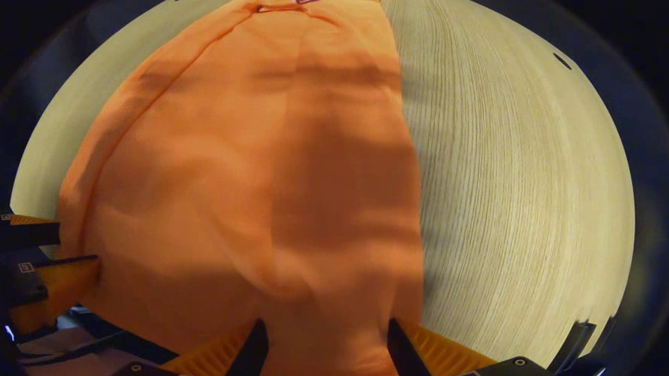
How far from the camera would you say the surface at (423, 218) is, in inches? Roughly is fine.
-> 6 inches.
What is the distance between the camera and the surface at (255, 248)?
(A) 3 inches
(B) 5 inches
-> (B) 5 inches
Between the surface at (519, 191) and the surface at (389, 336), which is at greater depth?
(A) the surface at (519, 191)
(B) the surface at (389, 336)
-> (A) the surface at (519, 191)
